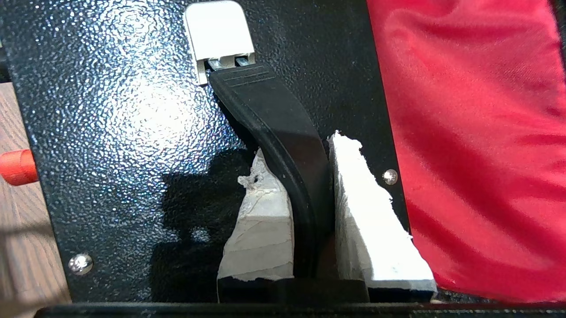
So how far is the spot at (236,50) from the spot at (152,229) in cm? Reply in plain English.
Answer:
Straight line: 7.2 cm.
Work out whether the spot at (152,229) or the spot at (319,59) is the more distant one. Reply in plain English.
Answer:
The spot at (319,59) is the farther one.
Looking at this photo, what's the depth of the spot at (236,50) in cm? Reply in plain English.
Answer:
I'd say 10.5 cm.
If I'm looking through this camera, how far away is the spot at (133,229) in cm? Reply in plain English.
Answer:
Maybe 10.2 cm.
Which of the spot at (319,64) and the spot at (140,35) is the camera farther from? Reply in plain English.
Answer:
The spot at (319,64) lies farther out.
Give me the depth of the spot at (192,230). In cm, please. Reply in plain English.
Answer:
10.8 cm from the camera.
